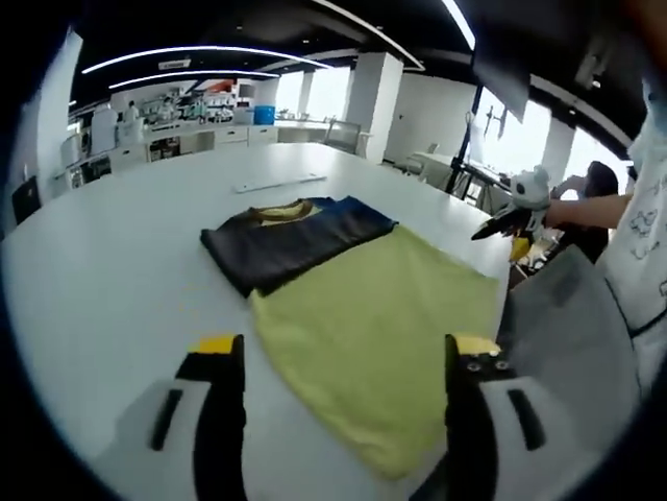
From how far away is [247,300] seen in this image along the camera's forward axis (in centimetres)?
23.0

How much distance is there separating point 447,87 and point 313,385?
566.0 centimetres

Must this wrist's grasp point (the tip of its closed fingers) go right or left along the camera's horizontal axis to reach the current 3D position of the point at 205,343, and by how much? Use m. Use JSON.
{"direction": "left", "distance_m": 0.065}

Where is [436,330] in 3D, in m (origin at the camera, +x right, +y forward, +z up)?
(0.116, 0.240, -0.107)

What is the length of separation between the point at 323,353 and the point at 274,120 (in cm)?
295.0

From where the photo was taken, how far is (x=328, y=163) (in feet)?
2.738

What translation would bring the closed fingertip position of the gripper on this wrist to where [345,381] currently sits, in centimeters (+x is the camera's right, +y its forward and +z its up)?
(0.5, 4.9, -7.5)

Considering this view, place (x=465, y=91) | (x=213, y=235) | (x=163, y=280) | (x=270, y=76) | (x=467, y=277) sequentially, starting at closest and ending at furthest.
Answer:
(x=163, y=280) → (x=213, y=235) → (x=467, y=277) → (x=465, y=91) → (x=270, y=76)

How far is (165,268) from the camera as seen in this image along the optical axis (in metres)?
0.231

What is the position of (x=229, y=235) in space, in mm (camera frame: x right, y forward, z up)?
(-180, 319, 14)

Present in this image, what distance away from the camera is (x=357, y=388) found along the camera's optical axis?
168 millimetres

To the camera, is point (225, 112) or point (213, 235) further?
point (225, 112)

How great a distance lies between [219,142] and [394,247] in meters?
2.342

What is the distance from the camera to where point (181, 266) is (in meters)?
0.245

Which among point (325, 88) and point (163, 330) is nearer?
point (163, 330)

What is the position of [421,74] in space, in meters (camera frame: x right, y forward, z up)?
(1.904, 3.888, 4.080)

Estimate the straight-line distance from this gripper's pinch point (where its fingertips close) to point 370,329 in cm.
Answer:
11.9

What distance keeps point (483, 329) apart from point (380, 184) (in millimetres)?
564

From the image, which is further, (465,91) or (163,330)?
(465,91)

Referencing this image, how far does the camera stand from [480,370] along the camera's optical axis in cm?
6.7

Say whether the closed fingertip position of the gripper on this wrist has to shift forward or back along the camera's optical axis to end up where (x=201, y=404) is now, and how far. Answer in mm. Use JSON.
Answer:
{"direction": "back", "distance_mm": 79}

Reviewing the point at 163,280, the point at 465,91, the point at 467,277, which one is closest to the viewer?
the point at 163,280

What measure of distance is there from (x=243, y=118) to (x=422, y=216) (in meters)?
2.888

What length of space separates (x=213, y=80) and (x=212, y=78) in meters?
0.089

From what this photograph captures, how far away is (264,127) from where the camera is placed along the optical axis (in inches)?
86.26

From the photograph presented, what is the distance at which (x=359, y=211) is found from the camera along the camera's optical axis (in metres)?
0.468

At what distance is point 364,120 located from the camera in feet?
13.234
